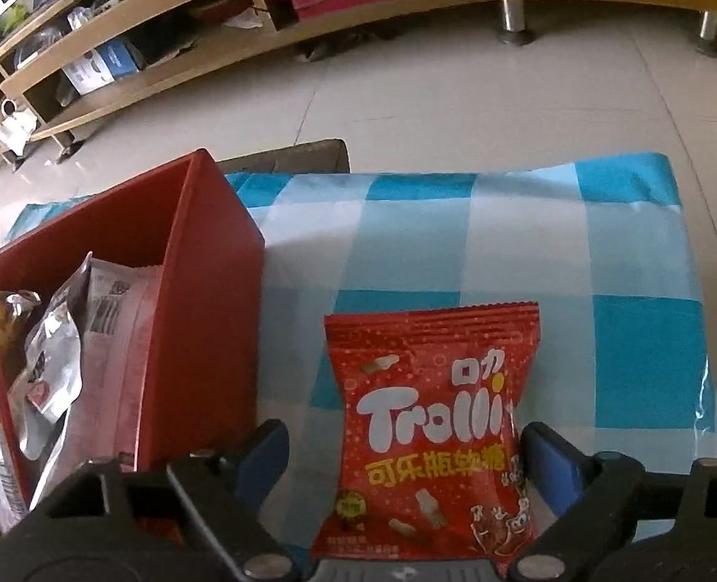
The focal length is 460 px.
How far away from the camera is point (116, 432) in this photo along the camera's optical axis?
0.148m

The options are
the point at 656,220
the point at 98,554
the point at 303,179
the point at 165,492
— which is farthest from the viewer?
the point at 303,179

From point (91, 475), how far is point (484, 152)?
0.623 m

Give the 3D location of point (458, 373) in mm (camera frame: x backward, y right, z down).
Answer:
(-160, 35, 29)

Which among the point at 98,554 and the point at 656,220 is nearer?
the point at 98,554

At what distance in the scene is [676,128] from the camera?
541 mm

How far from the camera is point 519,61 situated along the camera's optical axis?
2.298 ft

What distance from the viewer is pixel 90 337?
161mm

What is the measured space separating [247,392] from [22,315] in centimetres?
16.2

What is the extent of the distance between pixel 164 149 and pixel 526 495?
0.947 meters

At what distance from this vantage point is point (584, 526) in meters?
0.060

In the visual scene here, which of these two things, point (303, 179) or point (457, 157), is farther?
point (457, 157)

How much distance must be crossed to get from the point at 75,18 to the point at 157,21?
210 millimetres

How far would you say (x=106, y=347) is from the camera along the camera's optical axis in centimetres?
16.0

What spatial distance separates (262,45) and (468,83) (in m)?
0.372

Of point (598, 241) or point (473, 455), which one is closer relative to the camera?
point (473, 455)

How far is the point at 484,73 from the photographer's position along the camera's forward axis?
70.7cm

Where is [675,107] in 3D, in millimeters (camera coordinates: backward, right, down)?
(-561, 484, -301)

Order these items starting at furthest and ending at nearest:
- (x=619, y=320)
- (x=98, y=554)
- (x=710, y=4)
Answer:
(x=710, y=4) > (x=619, y=320) > (x=98, y=554)

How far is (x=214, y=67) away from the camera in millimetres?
785

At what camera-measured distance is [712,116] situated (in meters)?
0.533

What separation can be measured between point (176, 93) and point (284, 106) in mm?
388

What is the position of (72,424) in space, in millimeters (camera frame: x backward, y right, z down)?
(-140, -104, 46)
